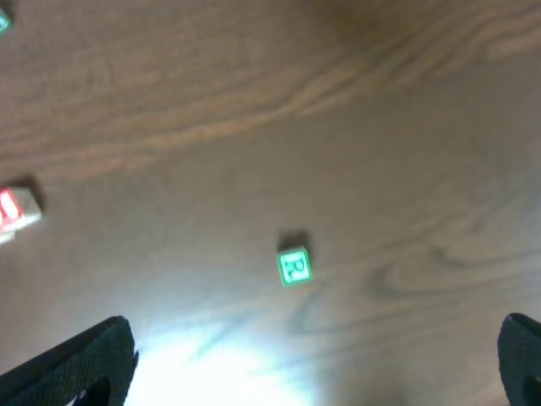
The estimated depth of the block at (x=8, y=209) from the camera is 34 centimeters.
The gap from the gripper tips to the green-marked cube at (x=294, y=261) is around 27 centimeters.
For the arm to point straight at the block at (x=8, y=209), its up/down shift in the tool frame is 7 centimeters down.
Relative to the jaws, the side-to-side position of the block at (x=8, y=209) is 28 centimeters left.
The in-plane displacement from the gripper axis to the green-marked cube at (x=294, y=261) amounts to 2 centimeters left and 13 centimeters down.
